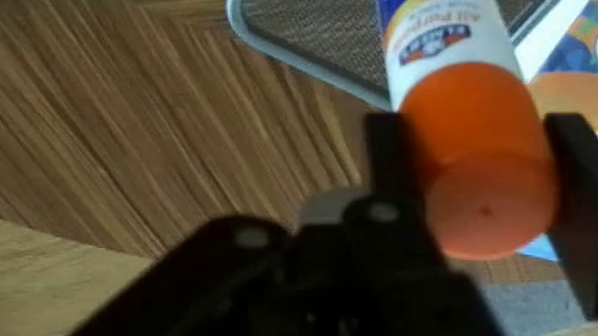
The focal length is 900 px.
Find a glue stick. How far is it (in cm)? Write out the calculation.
Location: (462, 102)
Opposite edges: (391, 97), (516, 60)
Apparent size = √((516 − 391)² + (97 − 60)²) = 130 px
Physical size ≈ 2.5 cm
Distance from the camera = focal length × physical size ÷ apparent size = 900 × 2.5 ÷ 130 = 17.3 cm
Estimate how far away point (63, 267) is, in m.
1.823
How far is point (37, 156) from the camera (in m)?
0.483
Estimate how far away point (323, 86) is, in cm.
46.8
